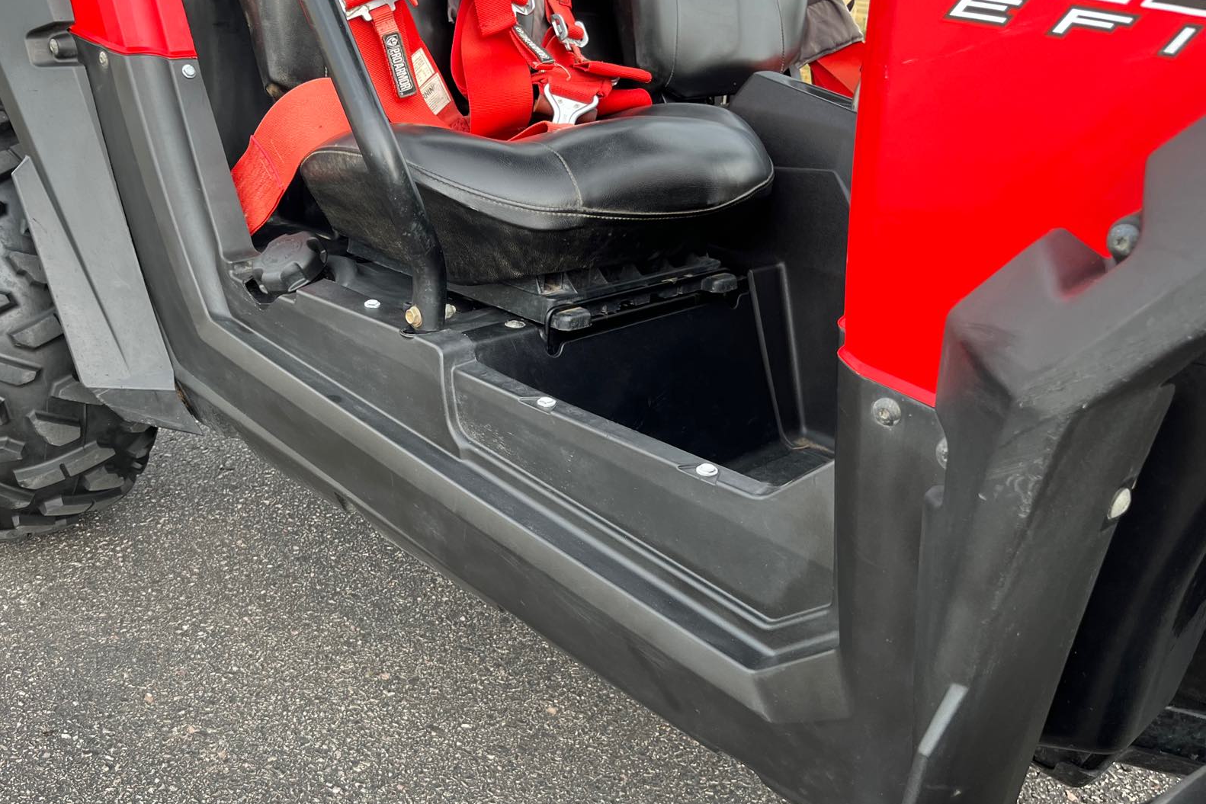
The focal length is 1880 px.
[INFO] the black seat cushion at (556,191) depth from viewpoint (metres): 1.924
